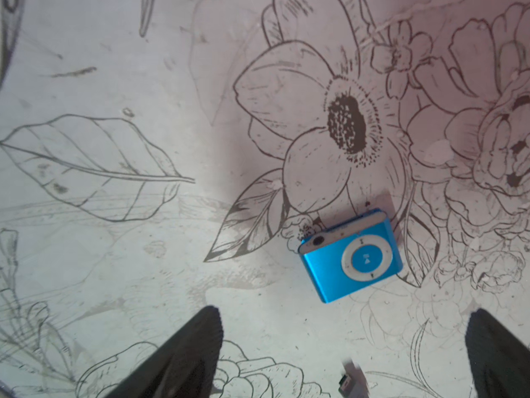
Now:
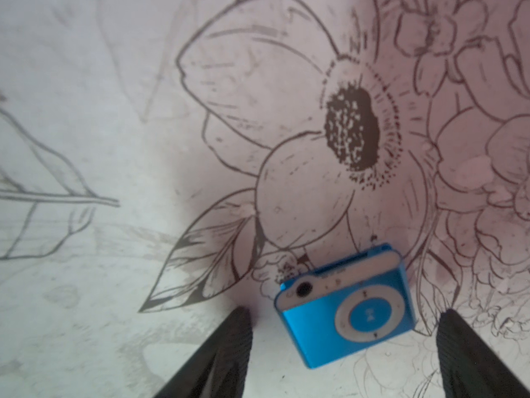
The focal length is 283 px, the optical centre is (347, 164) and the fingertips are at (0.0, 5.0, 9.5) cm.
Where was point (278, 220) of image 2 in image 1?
[298, 191]
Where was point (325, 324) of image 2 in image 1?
[334, 265]
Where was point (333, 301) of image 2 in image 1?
[339, 247]
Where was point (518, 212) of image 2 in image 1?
[477, 182]
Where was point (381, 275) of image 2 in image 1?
[372, 226]
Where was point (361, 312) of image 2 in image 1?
[360, 256]
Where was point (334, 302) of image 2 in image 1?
[339, 247]
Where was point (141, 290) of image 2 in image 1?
[206, 244]
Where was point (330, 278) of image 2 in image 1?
[336, 232]
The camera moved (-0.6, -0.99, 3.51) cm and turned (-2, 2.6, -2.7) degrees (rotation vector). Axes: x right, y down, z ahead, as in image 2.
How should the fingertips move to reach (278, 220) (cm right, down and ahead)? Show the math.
In image 1: (298, 191)
Lens distortion: small
Without the rotation = (298, 191) rotated by (2, -2.6, 2.7) degrees = (284, 179)
Shift in y = 179 - 220 = -41 px
Pixels from centre = 179 - 164 = 15 px
Depth = (focal length · move down - pixels from centre · move ahead) / shift = (283 · (-0.99) - 15 · 3.51) / (-41) = (-280.17 - 52.65) / (-41) = -332.82 / (-41) = 8.1 cm
Right of the camera = (x - centre x) · depth / focal length = (278 - 347) · 8.1 / 283 = -2.0 cm
Down from the camera = (y - centre y) · depth / focal length = (220 - 164) · 8.1 / 283 = 1.6 cm
Offset = (right, down, depth) - fingertips = (-2.0, 1.6, 8.1) - (0.0, 5.0, 9.5) = (-2.0, -3.4, -1.4) cm
Between the fingers? no
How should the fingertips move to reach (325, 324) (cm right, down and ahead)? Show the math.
In image 1: (334, 265)
Lens distortion: small
Without the rotation = (334, 265) rotated by (2, -2.6, 2.7) degrees = (317, 253)
Shift in y = 253 - 324 = -71 px
Pixels from centre = 253 - 164 = 89 px
Depth = (focal length · move down - pixels from centre · move ahead) / shift = (283 · (-0.99) - 89 · 3.51) / (-71) = (-280.17 - 312.39) / (-71) = -592.56 / (-71) = 8.3 cm
Right of the camera ≈ -0.6 cm
Down from the camera ≈ 4.4 cm
Offset = (right, down, depth) - fingertips = (-0.6, 4.4, 8.3) - (0.0, 5.0, 9.5) = (-0.6, -0.6, -1.2) cm
Between the fingers? maybe
